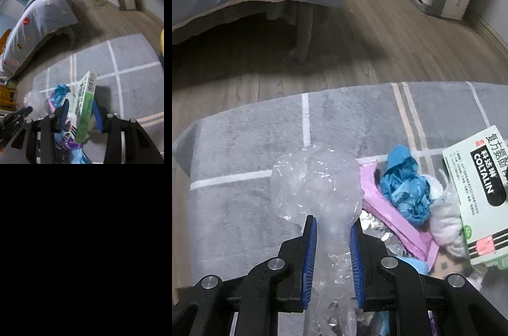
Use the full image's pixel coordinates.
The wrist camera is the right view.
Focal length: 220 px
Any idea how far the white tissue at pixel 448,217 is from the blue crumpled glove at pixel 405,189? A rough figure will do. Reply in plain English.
The white tissue at pixel 448,217 and the blue crumpled glove at pixel 405,189 sit about 2 in from each other.

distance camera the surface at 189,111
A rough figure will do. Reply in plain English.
From the viewpoint of this photo, the surface at 189,111 is 20 in away.

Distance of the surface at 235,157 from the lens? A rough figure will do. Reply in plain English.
The estimated depth of the surface at 235,157 from the camera is 9 in.

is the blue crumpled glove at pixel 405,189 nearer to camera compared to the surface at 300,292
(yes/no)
No

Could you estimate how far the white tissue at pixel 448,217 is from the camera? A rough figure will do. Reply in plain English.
The depth of the white tissue at pixel 448,217 is 7 in.

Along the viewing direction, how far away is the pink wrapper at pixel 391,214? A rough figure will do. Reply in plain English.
The pink wrapper at pixel 391,214 lies at roughly 7 in from the camera.

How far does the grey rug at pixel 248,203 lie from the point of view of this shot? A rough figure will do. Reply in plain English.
Measured from the camera, the grey rug at pixel 248,203 is 8 in away.

